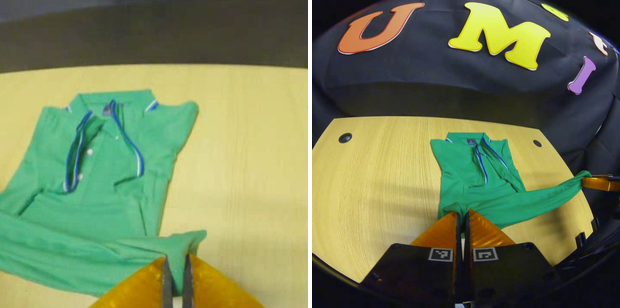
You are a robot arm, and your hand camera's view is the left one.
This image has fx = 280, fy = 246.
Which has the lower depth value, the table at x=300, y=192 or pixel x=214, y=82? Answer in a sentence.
The table at x=300, y=192 is closer to the camera.
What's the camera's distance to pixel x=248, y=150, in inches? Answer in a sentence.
I'd estimate 15 inches.
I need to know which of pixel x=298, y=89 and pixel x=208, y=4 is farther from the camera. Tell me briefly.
Farther: pixel x=298, y=89
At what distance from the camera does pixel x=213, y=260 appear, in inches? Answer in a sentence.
That's 12 inches.
